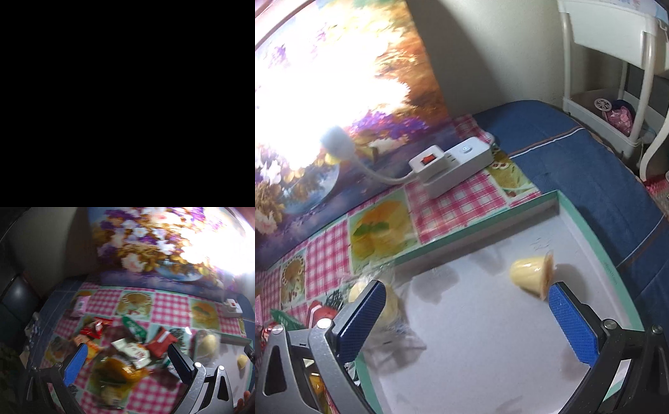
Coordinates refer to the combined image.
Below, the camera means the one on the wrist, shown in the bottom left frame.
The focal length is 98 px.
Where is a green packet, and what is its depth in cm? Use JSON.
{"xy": [135, 326], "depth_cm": 23.6}
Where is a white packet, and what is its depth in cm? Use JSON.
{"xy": [135, 352], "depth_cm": 20.5}
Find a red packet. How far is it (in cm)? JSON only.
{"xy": [161, 342], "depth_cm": 21.6}
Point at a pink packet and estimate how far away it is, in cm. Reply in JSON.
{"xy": [81, 306], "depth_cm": 33.1}
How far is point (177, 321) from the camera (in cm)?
26.0
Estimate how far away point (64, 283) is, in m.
0.56
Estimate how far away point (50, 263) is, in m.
0.51
